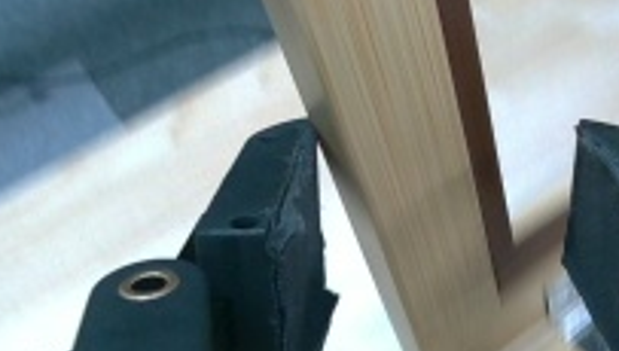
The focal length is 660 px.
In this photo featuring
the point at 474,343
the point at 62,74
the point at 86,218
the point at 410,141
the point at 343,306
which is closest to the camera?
the point at 410,141

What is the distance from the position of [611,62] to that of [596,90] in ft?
0.056

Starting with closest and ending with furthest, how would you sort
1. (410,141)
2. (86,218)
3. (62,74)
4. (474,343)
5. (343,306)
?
(410,141), (474,343), (343,306), (86,218), (62,74)

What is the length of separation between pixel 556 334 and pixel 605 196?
4.4 cm

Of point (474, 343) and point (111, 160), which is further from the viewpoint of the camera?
point (111, 160)

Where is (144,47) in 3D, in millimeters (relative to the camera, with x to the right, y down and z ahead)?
(-298, -237, 1290)

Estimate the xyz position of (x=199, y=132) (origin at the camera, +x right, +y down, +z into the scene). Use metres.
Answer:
(-0.041, -0.016, 0.268)

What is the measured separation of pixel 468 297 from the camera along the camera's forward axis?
11.4 centimetres

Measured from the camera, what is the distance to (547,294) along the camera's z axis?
0.405 ft

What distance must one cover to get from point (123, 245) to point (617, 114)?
0.189m

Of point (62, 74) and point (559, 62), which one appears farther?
point (62, 74)

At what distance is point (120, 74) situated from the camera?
1.260m

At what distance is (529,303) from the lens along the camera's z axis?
0.122m

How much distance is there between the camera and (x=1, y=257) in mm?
249

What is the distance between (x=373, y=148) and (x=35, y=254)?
195mm

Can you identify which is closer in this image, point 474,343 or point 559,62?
point 474,343

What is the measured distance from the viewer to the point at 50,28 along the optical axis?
135.9 cm

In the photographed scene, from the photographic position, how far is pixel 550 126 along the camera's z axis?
0.244m

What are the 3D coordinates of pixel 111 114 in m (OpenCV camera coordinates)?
(-0.335, -0.104, 1.205)

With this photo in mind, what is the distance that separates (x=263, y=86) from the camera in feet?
0.909

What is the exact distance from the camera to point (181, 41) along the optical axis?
4.223 feet

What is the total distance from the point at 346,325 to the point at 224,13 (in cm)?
117.3

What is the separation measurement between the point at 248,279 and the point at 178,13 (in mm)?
1316
